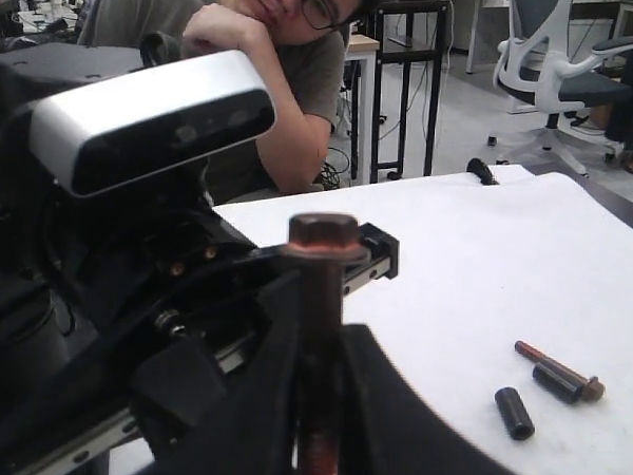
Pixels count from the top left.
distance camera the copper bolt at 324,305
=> Around 101 millimeters.
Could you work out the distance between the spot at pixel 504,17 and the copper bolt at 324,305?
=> Around 5013 millimeters.
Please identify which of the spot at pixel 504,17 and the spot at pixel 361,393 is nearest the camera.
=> The spot at pixel 361,393.
